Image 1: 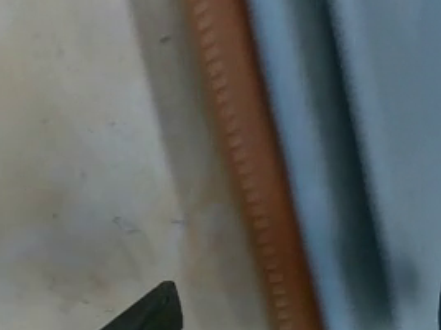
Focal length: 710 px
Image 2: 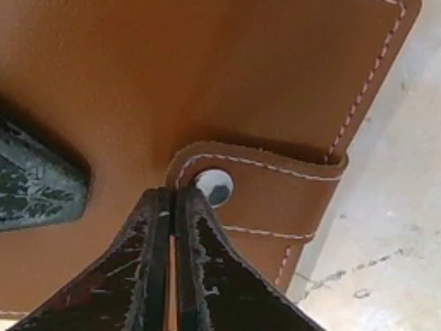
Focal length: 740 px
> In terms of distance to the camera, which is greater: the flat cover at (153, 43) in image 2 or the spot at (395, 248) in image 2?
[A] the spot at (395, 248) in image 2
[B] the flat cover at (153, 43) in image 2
A
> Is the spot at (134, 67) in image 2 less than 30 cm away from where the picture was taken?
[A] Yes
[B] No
A
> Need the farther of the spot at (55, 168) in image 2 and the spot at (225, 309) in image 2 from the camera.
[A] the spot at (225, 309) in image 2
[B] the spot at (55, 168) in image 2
B
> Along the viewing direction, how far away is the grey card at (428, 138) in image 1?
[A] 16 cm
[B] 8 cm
A
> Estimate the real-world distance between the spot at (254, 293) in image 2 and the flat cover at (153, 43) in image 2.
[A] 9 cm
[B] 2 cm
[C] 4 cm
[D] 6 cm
D
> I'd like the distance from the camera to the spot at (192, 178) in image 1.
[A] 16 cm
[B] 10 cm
A
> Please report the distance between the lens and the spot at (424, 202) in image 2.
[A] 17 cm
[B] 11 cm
A
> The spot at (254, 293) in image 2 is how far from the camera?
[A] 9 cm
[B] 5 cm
A
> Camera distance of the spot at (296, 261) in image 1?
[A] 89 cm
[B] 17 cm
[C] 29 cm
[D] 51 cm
B
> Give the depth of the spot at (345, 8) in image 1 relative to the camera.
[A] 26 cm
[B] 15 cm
B
